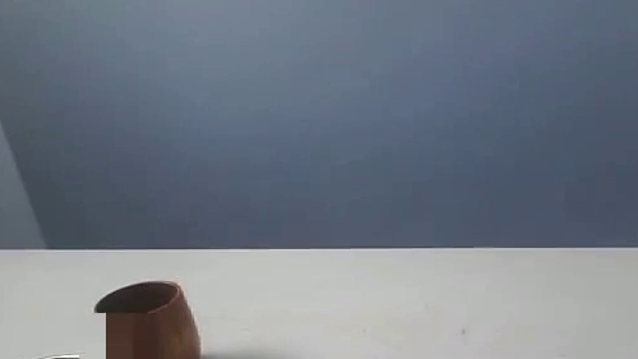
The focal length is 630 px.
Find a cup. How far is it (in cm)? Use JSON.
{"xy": [151, 334], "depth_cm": 47.5}
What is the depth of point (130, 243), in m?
1.140
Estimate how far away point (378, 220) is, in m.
0.979
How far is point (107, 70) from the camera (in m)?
0.986
